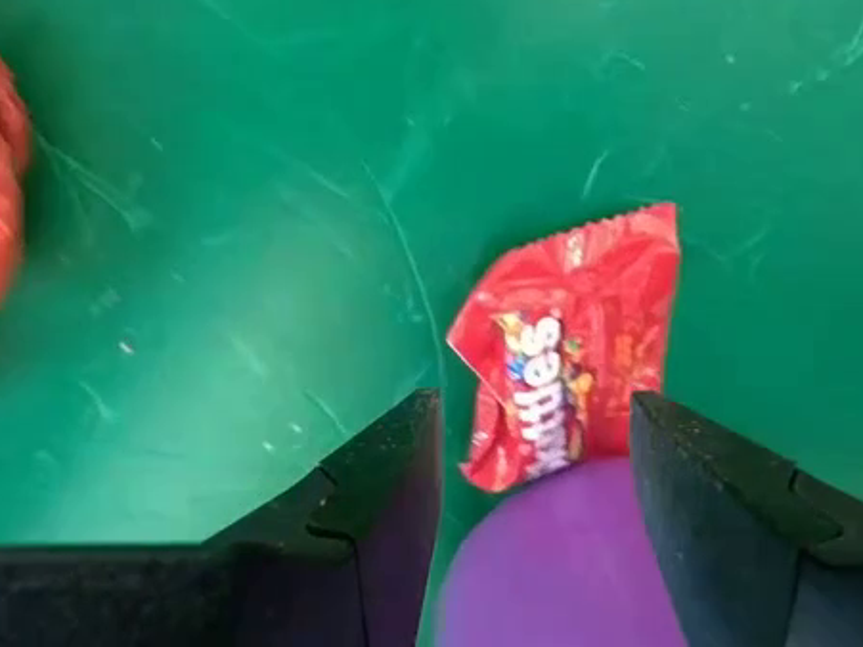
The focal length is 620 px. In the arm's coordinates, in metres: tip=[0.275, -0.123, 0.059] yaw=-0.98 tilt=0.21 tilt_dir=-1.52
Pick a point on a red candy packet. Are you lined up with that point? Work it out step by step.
Red candy packet: pixel (559, 330)
Where the gripper would land: (484, 293)
Offset right in the image ~ 0.019 m
Offset up in the image ~ -0.011 m
Image right, in the arm's axes = (cos(yaw), sin(yaw)) = (cos(-0.98), sin(-0.98)) = (0.557, -0.830)
Image up, in the arm's axes = (-sin(yaw), cos(yaw)) = (0.830, 0.557)
Move = offset right * image right + offset up * image up = 0.019 * (0.557, -0.830) + (-0.011) * (0.830, 0.557) = (0.001, -0.022) m
Goal = tip + move = (0.275, -0.123) + (0.001, -0.022) = (0.276, -0.145) m
Length of the move = sqrt(0.001**2 + (-0.022)**2) = 0.022 m
Lined up (within 0.02 m)? 0.022 >= 0.02, so no
